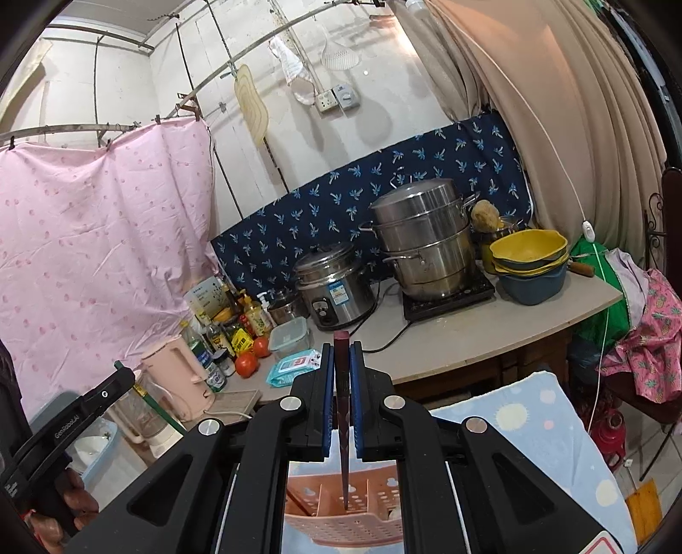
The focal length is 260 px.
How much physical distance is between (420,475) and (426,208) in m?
0.673

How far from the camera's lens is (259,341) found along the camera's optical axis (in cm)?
94.5

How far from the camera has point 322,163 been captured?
3.579 ft

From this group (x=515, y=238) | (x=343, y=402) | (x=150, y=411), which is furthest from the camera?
(x=515, y=238)

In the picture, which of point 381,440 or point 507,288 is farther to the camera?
point 507,288

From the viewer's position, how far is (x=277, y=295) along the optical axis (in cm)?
115.4

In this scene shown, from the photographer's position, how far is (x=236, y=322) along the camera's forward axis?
1.046 meters

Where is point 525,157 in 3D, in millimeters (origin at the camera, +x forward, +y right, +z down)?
(709, 667, -472)

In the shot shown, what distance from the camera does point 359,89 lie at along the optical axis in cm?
93.4

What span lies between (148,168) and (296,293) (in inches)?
35.39

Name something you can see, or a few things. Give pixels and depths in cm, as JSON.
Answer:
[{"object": "counter", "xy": [490, 328], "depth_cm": 58.2}]

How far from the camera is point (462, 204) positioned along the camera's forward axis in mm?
667

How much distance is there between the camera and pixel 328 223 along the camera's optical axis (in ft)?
3.512

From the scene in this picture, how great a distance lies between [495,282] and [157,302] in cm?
122.7

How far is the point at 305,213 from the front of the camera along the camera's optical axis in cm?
107.2

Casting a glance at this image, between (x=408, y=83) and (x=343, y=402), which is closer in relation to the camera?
(x=343, y=402)

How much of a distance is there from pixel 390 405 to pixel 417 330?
2.238 feet

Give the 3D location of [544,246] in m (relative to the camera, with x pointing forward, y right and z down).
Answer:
(0.595, 0.585, -0.114)
